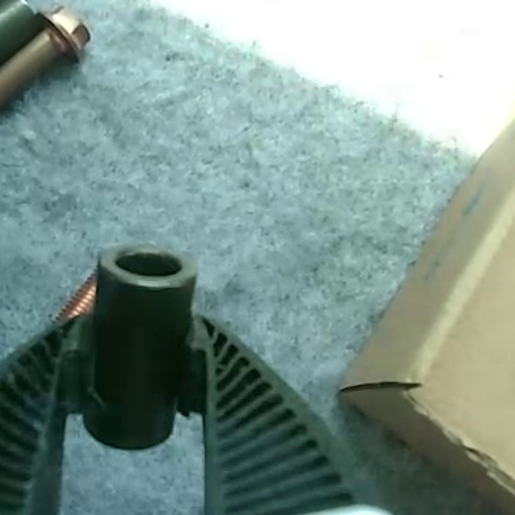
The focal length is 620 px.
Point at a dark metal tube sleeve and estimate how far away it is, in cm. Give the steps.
Pixel: (140, 323)
Opposite edges: (124, 447), (148, 246)
Span in the image = √((148 - 124)² + (447 - 246)²) = 202 px
Physical span ≈ 3.9 cm
Distance from the camera = focal length · physical span / span in the image = 620 · 3.9 / 202 = 12.0 cm
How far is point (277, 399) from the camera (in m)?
0.101
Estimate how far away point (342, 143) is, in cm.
21.1
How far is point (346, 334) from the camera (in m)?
0.190
